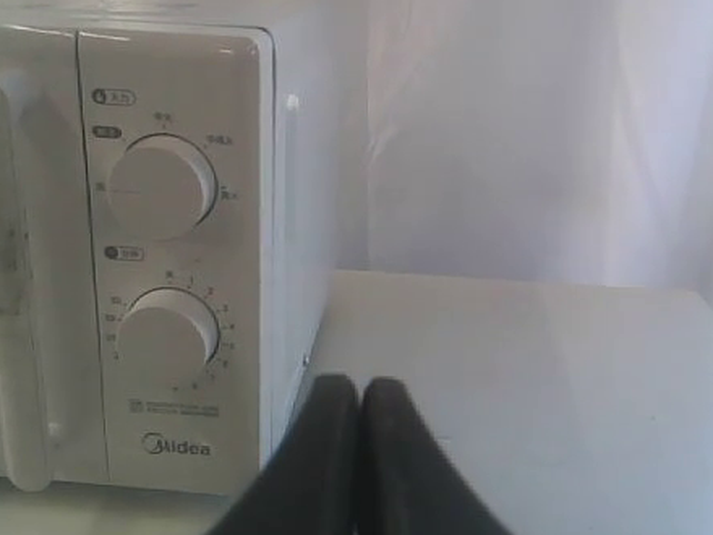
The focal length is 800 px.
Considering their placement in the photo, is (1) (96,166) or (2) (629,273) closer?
(1) (96,166)

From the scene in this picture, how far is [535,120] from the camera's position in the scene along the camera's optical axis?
2.174 feet

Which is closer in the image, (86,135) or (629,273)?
(86,135)

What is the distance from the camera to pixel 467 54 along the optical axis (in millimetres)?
647

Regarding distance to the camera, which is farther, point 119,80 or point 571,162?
point 571,162

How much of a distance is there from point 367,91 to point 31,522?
41.7 centimetres

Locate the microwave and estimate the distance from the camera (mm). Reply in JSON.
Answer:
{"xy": [68, 243], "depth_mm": 349}

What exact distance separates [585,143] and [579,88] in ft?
0.155

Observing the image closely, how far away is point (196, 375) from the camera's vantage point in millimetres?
362

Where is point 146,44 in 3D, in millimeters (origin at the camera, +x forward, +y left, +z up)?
(311, 83, 88)

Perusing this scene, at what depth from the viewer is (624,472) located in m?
0.441

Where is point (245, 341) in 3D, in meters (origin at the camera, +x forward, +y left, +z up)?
(0.367, 0.051, -0.034)

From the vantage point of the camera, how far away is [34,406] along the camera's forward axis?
0.384m

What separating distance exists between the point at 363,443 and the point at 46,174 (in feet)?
0.913

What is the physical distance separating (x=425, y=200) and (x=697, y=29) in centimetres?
25.5

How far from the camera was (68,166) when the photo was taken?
0.333 meters

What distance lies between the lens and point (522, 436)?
1.544 ft

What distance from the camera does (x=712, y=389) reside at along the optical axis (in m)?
0.527
